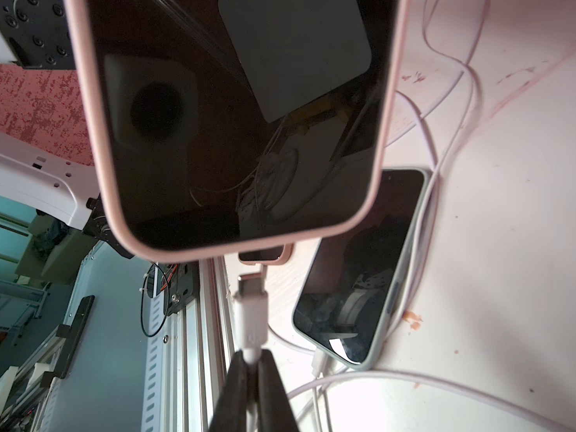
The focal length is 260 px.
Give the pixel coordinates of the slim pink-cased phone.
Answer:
(236,108)

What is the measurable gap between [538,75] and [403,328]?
189 mm

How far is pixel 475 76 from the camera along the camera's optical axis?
239mm

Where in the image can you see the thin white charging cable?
(249, 311)

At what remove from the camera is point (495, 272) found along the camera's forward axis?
17.7 centimetres

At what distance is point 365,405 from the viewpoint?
184 millimetres

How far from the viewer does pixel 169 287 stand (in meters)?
0.370

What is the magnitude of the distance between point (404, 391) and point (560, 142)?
0.561ft

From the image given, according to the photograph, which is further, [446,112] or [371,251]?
[446,112]

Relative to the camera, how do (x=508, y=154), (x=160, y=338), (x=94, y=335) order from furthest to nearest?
(x=94, y=335), (x=160, y=338), (x=508, y=154)

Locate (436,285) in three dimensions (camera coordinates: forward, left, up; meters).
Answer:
(0.191, -0.096, -0.043)

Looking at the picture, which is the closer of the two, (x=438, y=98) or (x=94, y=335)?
(x=438, y=98)

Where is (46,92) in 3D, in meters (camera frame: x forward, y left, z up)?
(0.469, 0.496, 0.238)

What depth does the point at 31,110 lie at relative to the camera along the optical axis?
1.553 ft

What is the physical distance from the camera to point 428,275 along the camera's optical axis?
7.73 inches

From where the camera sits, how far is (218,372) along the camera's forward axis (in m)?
0.270

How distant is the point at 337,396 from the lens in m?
0.195

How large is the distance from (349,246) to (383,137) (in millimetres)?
162

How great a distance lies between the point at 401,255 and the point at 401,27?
0.523 ft
